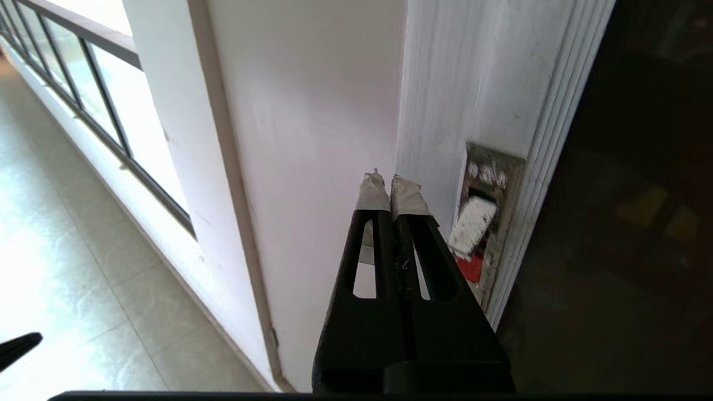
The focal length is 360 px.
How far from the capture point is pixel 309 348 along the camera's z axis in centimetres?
102.6

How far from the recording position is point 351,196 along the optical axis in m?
0.591

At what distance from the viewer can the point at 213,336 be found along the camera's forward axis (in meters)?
1.726
